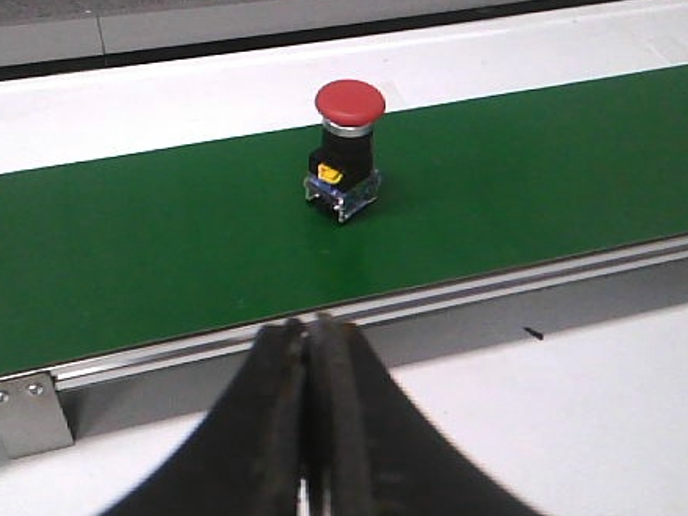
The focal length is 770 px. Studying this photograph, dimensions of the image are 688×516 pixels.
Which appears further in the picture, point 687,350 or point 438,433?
point 687,350

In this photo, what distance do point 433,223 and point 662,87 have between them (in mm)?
222

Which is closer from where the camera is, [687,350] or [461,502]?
[461,502]

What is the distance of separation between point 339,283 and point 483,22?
1.344 feet

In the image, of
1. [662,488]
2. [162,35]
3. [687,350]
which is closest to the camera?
[662,488]

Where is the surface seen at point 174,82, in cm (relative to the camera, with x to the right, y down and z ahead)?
(-14.5, -15.0, 64.2)

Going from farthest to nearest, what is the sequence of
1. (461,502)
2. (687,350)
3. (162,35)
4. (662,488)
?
(162,35) > (687,350) > (662,488) > (461,502)

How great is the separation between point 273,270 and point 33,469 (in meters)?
0.164

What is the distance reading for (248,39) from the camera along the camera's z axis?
0.679 meters

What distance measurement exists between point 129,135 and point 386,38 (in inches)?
10.11

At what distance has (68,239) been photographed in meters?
0.429

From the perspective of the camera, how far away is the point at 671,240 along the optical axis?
0.451 m

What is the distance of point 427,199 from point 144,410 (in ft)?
0.667

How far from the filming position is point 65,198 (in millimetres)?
450

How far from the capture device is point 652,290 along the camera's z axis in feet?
1.691

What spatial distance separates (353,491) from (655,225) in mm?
421

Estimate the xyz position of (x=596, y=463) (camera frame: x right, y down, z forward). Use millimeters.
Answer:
(135, 109, 433)

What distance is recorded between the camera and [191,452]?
81mm

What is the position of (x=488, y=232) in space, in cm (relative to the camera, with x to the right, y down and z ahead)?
(8.2, -1.5, 44.5)

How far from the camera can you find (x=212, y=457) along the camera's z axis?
0.263 ft

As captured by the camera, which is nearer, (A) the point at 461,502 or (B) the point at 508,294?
(A) the point at 461,502

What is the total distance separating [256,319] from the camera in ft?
1.310

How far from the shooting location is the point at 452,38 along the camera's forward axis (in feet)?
2.310
